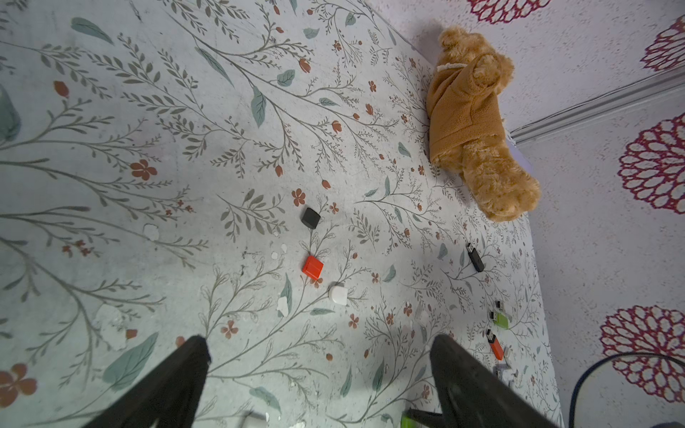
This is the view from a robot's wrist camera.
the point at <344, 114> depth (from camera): 307 millimetres
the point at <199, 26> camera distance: 220 millimetres
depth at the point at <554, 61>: 517 millimetres
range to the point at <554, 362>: 630 millimetres
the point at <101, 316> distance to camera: 148 millimetres
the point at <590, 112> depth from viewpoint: 610 millimetres
